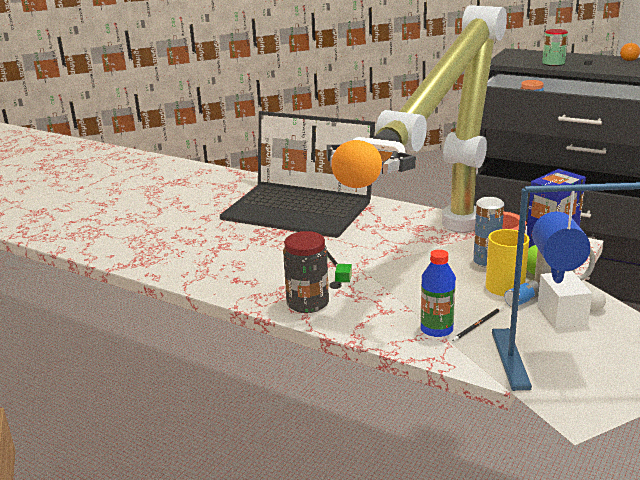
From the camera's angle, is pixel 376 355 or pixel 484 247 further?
pixel 484 247

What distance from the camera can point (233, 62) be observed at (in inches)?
145.59

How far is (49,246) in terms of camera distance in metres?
1.700

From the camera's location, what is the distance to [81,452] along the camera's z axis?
7.049ft

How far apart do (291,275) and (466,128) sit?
517mm

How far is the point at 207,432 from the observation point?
220.4 cm

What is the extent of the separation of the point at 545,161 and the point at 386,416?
42.36 inches

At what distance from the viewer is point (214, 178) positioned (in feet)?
6.655

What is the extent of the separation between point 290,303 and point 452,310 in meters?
0.296

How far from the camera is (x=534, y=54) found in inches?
107.69

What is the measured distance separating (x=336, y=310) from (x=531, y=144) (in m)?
1.502

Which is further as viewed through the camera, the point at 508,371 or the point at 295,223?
the point at 295,223

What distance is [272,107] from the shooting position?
3.850 m

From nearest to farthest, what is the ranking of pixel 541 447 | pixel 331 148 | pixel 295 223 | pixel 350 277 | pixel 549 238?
pixel 549 238, pixel 331 148, pixel 350 277, pixel 295 223, pixel 541 447

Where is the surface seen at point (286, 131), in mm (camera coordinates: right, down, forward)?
(-82, -265, 1879)

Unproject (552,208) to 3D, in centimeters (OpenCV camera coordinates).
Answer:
(44.5, -6.0, 147.5)

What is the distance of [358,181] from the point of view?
3.916ft
